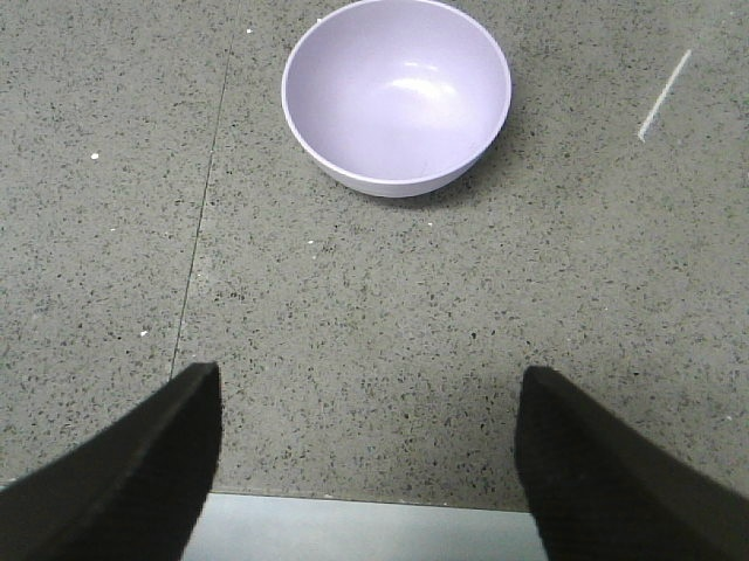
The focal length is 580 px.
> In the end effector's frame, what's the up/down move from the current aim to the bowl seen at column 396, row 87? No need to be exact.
Roughly 40 millimetres up.
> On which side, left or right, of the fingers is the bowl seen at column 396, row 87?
Should be right.
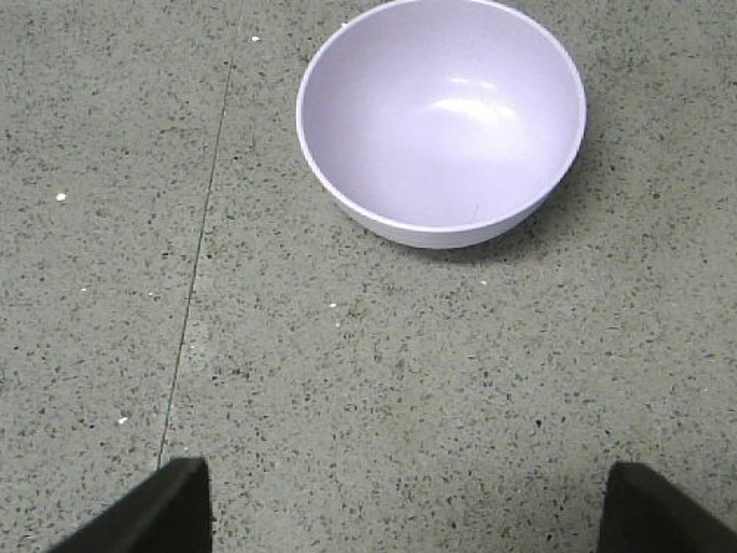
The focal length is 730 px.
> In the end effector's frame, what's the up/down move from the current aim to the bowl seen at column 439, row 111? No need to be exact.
Roughly 40 millimetres up.
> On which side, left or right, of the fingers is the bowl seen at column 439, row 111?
Should be right.
